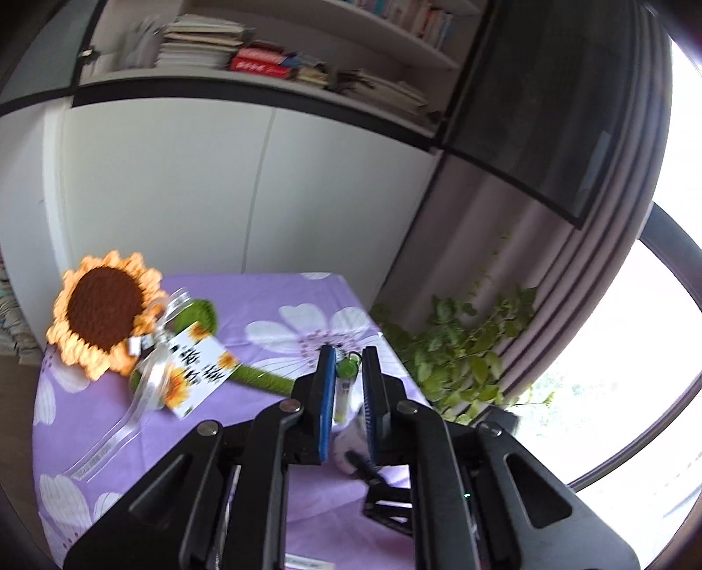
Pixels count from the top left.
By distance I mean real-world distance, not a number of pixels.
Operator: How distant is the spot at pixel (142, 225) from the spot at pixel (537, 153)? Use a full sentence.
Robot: A straight line from the spot at pixel (537, 153) to the spot at pixel (142, 225) would be 0.99 meters long.
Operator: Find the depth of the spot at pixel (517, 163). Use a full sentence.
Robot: The spot at pixel (517, 163) sits 0.56 meters from the camera.
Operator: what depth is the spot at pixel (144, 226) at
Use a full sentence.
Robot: The spot at pixel (144, 226) is at a depth of 0.49 meters.
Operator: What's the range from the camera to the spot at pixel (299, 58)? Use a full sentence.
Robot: The spot at pixel (299, 58) appears at a camera distance of 0.55 meters.
